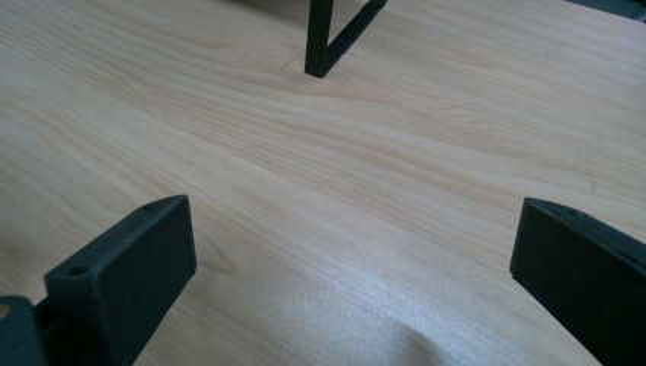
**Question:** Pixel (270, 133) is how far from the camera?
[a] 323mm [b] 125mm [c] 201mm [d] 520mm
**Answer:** [b]

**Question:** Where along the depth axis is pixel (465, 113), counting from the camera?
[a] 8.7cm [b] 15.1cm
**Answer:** [b]

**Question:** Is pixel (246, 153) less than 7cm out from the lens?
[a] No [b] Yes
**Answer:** [a]

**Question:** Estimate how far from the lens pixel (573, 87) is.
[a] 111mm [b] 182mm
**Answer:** [b]

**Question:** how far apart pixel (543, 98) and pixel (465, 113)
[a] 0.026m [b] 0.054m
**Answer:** [b]

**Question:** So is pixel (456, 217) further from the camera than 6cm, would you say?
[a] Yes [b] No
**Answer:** [a]

